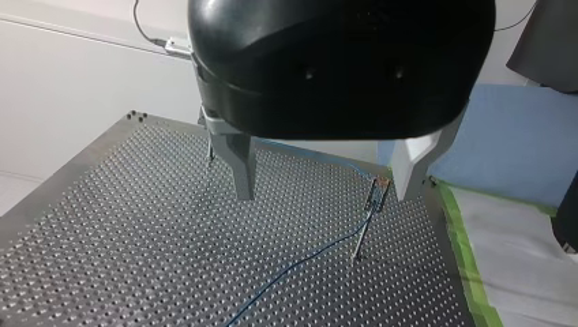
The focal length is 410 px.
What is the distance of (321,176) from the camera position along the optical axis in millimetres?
993

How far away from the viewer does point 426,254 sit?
2.647ft

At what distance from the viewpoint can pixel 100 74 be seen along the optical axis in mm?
1539

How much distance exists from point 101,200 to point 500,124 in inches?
46.94

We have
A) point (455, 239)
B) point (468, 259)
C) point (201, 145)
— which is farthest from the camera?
point (201, 145)

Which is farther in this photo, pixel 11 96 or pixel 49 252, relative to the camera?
pixel 11 96

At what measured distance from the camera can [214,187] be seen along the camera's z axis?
862 millimetres

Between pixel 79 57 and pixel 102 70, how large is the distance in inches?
3.47

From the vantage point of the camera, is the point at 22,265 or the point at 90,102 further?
the point at 90,102

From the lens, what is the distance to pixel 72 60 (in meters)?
1.521

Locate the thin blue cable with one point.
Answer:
[300,262]

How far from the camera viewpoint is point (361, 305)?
0.658 meters

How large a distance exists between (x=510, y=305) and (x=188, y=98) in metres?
1.242

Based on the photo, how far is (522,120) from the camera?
1.343 meters

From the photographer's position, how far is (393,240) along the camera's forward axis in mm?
824

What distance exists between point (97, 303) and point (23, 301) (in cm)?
9.1

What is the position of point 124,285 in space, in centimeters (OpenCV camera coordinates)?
(-24.4, 15.8, 60.1)

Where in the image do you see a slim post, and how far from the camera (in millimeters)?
[363, 232], 730 millimeters

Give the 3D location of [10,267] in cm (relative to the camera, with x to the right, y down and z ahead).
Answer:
(-40.1, 12.9, 58.6)
